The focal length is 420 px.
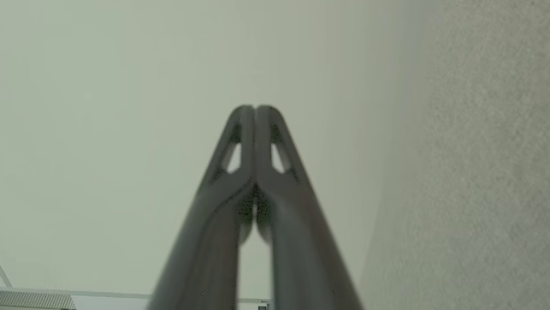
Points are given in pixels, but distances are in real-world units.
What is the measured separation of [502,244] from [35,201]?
105.3 centimetres

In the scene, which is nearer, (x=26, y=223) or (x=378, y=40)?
(x=378, y=40)

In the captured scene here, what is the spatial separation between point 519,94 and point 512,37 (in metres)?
0.035

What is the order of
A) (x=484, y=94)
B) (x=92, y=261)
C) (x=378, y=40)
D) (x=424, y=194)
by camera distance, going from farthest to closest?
1. (x=92, y=261)
2. (x=378, y=40)
3. (x=424, y=194)
4. (x=484, y=94)

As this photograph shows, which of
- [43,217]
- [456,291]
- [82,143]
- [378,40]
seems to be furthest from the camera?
[43,217]

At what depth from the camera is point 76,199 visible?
1.018 m

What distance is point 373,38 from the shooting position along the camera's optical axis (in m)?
0.727

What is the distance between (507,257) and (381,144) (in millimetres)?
661

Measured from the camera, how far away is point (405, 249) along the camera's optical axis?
0.439m

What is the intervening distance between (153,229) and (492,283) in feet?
3.131

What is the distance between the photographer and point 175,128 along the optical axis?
869 millimetres

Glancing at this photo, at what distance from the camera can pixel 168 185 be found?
98.8cm

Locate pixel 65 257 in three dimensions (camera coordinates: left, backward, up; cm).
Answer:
(58.1, -118.9, -28.1)

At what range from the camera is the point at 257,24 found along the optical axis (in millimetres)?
707

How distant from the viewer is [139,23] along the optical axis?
705 mm

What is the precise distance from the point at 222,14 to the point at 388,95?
0.355m

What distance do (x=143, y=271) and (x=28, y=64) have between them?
2.287 feet

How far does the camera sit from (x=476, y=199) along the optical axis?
0.284 meters

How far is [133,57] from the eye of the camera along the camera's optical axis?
75.3 cm

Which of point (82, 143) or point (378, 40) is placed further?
point (82, 143)

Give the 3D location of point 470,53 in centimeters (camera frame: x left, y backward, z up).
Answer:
(-13.8, -29.3, 7.2)

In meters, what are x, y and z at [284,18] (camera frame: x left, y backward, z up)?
(-0.017, -0.700, 0.236)

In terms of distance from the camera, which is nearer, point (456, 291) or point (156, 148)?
point (456, 291)
